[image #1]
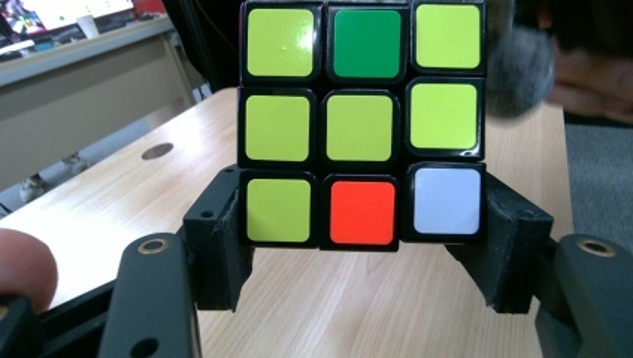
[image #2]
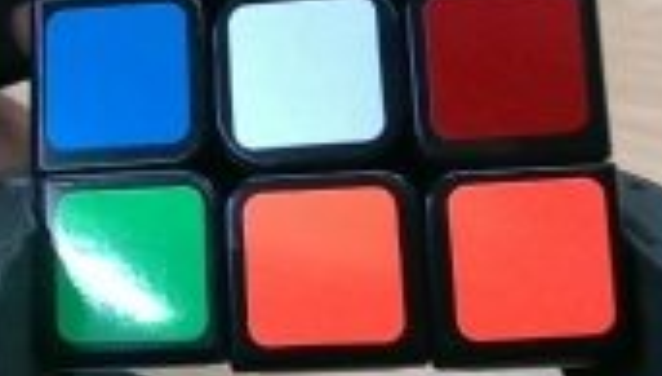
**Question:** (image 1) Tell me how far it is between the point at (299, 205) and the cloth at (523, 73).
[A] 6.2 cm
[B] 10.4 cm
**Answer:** B

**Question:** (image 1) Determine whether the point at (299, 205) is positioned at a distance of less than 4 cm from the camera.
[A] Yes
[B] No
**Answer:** B

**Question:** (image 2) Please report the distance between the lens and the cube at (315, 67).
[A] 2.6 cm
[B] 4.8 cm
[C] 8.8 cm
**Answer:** C

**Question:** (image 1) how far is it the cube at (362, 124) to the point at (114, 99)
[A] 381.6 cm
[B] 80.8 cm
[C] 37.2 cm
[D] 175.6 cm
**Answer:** D

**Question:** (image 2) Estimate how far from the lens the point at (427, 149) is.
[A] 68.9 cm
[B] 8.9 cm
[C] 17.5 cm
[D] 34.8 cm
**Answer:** B

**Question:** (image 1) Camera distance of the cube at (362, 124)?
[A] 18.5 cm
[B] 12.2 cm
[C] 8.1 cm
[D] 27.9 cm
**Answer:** C

